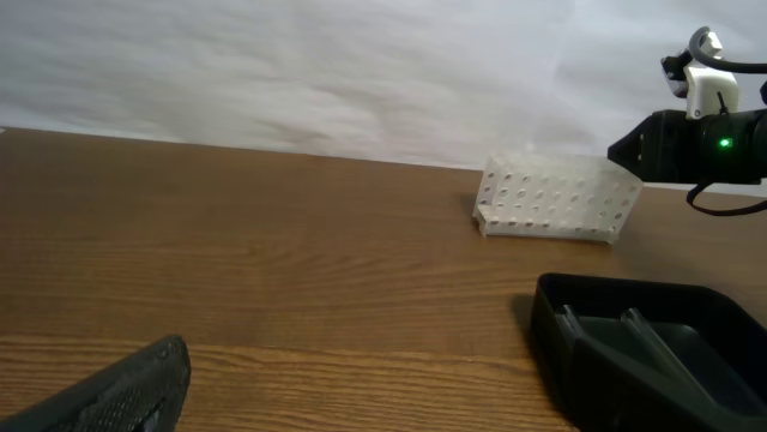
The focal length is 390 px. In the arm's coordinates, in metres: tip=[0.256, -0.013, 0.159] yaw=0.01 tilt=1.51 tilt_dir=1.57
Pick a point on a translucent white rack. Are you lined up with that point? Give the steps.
Translucent white rack: pixel (553, 196)
Spot straight below the gripper: below the image
Offset right in the image ≈ 0.211 m
Offset up in the image ≈ 0.348 m
Image right, in the arm's axes = (cos(yaw), sin(yaw)) = (cos(0.01), sin(0.01)) = (1.000, 0.010)
Image up, in the arm's axes = (-sin(yaw), cos(yaw)) = (-0.010, 1.000)
Move = offset right × image right + offset up × image up = 0.211 × (1.000, 0.010) + 0.348 × (-0.010, 1.000) = (0.208, 0.350) m
New position = tip + move = (0.256, -0.013) + (0.208, 0.350) = (0.464, 0.337) m
Distance to move = √(0.208² + 0.350²) = 0.407 m
Lined up (within 0.02 m)? 0.407 ≥ 0.02, so no
